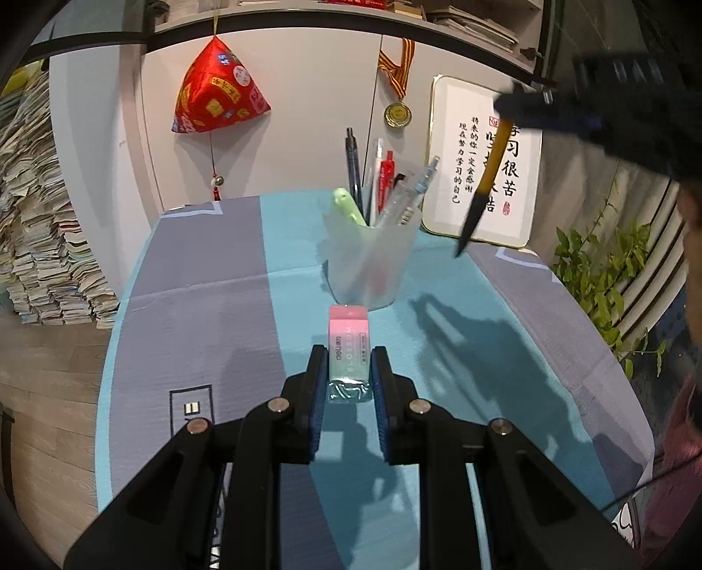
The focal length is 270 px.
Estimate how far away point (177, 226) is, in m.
0.322
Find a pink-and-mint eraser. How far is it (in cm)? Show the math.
Pixel: (348, 351)
Endpoints: (349, 305), (349, 399)
Apparent size = 399 - 305 = 94 px
Actual size: about 4.6 cm
Distance = focal length * actual size / apparent size = 270 * 4.6 / 94 = 13.2 cm
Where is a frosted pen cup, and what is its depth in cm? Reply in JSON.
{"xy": [373, 259], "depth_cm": 20.7}
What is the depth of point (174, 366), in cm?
18.4
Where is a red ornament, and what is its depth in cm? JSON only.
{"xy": [217, 94], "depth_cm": 30.5}
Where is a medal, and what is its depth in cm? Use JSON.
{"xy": [397, 114], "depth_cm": 52.1}
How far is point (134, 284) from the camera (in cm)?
23.6
